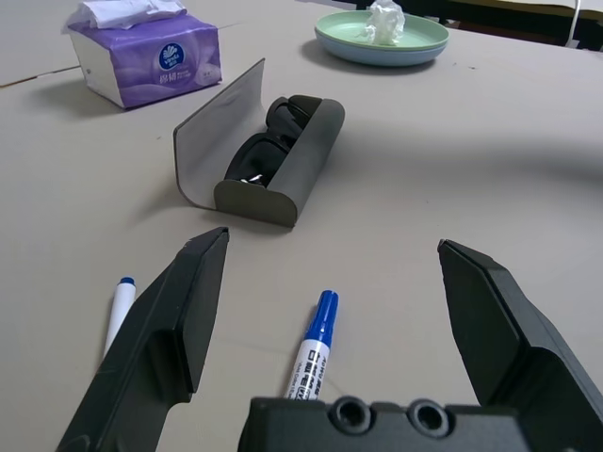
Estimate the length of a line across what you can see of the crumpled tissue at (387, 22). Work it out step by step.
Real size ≈ 5.1 cm
Edges: (368, 19), (403, 26)
Size in the image = √((403 − 368)² + (26 − 19)²) = 36 px
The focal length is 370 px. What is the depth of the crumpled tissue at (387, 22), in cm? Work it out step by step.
Depth = focal length × real size ÷ size in the image = 370 × 5.1 ÷ 36 = 52.4 cm
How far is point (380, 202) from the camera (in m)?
0.279
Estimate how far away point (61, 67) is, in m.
0.451
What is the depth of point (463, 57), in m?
0.545
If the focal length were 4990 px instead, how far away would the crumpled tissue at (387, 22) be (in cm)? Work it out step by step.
Depth = focal length × real size ÷ size in the image = 4990 × 5.1 ÷ 36 = 706.9 cm
